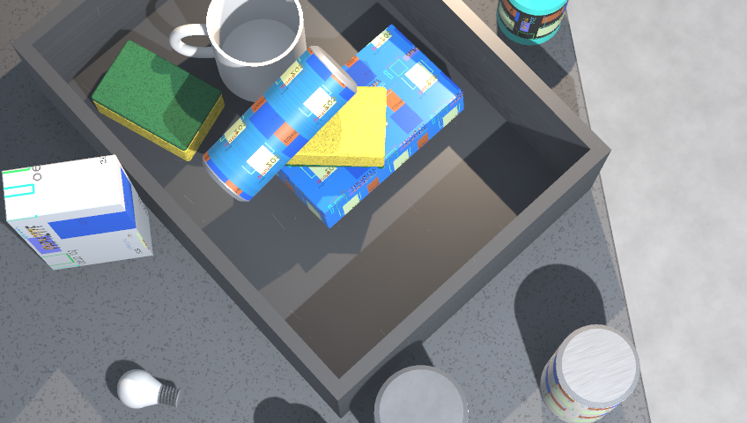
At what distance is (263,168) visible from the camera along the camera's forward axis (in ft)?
4.014

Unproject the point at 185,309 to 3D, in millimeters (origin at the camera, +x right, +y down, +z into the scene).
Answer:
(-163, 85, 1320)

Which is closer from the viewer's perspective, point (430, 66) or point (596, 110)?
point (430, 66)

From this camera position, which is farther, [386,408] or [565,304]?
[565,304]

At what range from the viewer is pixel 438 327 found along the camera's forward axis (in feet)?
4.285

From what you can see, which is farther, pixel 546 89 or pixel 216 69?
pixel 216 69

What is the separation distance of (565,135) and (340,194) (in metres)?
0.196

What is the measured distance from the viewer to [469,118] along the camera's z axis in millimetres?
1361

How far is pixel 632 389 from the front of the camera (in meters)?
1.184

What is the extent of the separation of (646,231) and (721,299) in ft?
0.471

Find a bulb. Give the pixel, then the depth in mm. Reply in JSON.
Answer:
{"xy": [145, 390], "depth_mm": 1273}

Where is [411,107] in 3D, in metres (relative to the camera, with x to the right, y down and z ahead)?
(0.033, -0.089, 1.314)

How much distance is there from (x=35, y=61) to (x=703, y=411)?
1.215 metres

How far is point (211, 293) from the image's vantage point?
1324 millimetres

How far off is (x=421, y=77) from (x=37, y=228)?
0.357m

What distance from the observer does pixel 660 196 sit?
220.3 cm

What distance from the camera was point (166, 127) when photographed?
1.317 meters

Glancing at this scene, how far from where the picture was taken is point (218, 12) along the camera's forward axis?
1.309 metres

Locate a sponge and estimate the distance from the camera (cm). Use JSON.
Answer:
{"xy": [159, 100], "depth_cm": 132.3}
